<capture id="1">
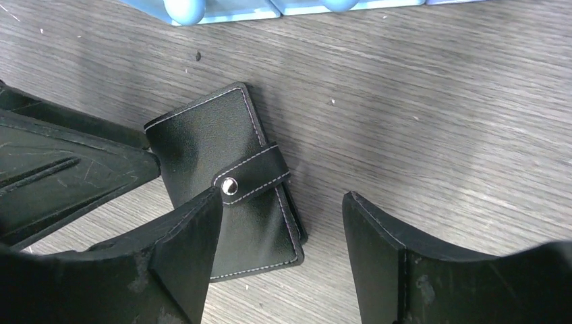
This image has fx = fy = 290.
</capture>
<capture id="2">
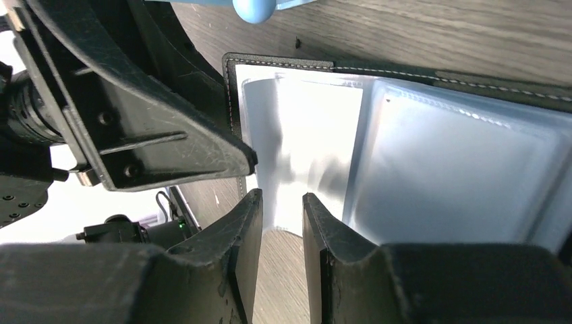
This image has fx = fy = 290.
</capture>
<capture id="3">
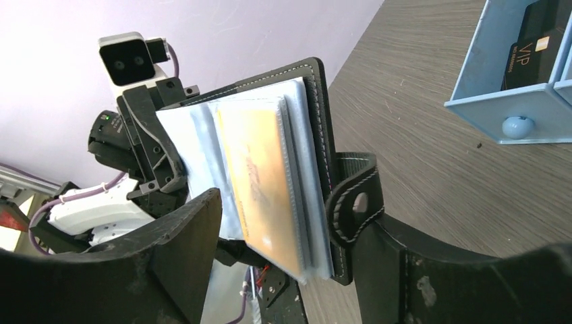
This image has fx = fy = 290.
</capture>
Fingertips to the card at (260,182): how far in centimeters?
1.3 cm
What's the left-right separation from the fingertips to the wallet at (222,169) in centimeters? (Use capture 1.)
3.3 cm to the left
